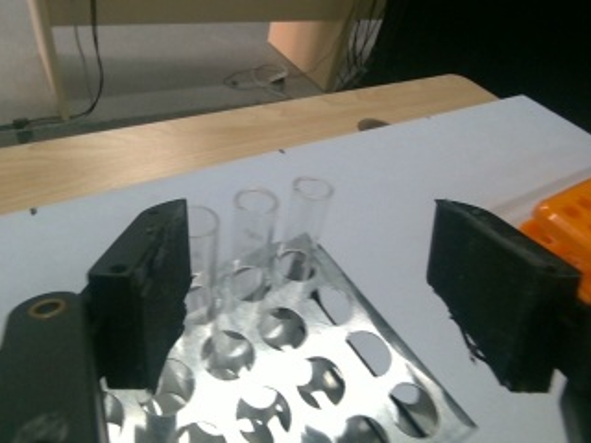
the metal rack at column 313, row 370 depth estimate:
142 mm
the surface at column 50, row 63 → the metal rack at column 313, row 370 length:
1533 mm
the surface at column 209, row 298 z-depth:
153 mm
